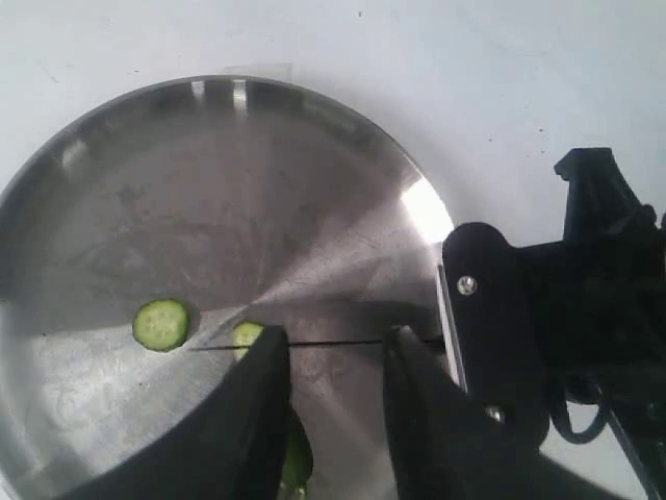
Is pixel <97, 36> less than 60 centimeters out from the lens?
yes
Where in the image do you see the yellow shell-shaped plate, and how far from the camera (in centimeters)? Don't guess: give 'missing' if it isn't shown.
missing
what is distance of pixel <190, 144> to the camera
29.5 centimeters
